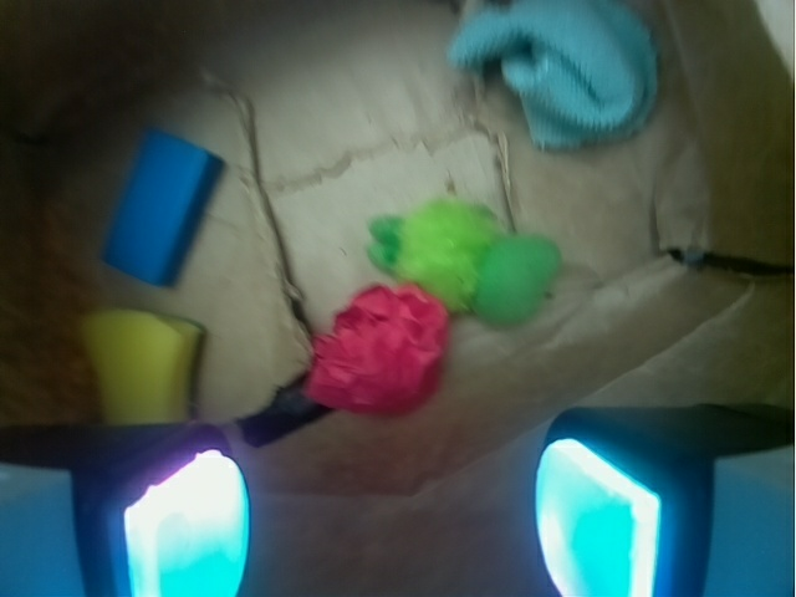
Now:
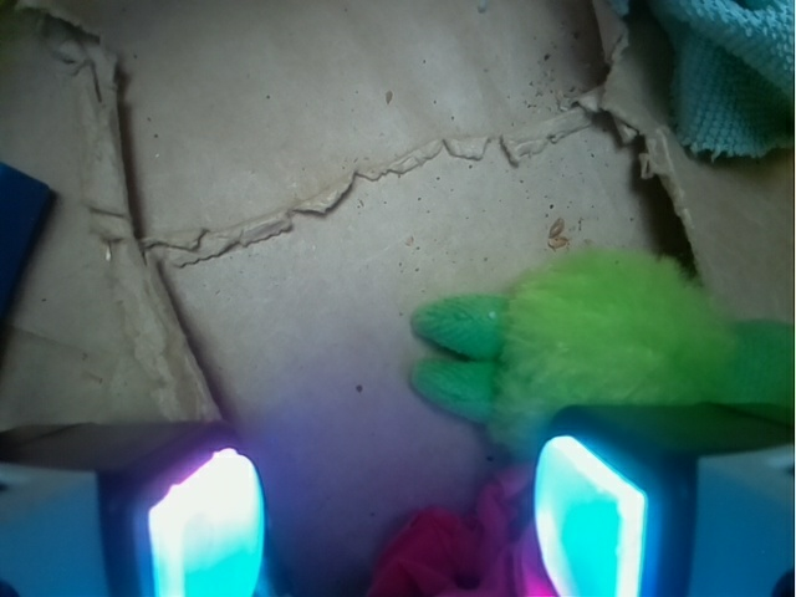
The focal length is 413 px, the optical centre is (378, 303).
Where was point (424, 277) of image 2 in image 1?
[379, 205]
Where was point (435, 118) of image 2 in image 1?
[392, 129]
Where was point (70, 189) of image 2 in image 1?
[229, 158]
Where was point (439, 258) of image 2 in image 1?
[387, 196]
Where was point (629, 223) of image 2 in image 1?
[488, 183]
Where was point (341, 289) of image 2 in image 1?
[341, 208]
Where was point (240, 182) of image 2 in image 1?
[300, 158]
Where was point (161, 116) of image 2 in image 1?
[267, 127]
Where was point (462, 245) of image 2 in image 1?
[398, 191]
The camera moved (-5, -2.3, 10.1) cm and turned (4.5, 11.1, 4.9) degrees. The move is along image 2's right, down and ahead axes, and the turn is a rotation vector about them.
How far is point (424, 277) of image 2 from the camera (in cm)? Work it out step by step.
In image 1: (379, 205)
Lens distortion: small
Corrected for the turn = (379, 205) rotated by (-4.5, -11.1, -4.9) degrees = (292, 241)
Parallax in x = 292 - 424 = -132 px
Pixels from centre = 292 - 378 = -86 px
Depth = (focal length · move right - pixels from centre · move ahead) / parallax = (413 · (-5) - (-86) · 10.1) / (-132) = (-2065 - (-868.6)) / (-132) = -1196.4 / (-132) = 9.1 cm
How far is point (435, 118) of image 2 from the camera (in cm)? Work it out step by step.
In image 1: (392, 129)
Lens distortion: small
Corrected for the turn = (392, 129) rotated by (-4.5, -11.1, -4.9) degrees = (299, 167)
Parallax in x = 299 - 435 = -136 px
Pixels from centre = 299 - 378 = -79 px
Depth = (focal length · move right - pixels from centre · move ahead) / parallax = (413 · (-5) - (-79) · 10.1) / (-136) = (-2065 - (-797.9)) / (-136) = -1267.1 / (-136) = 9.3 cm
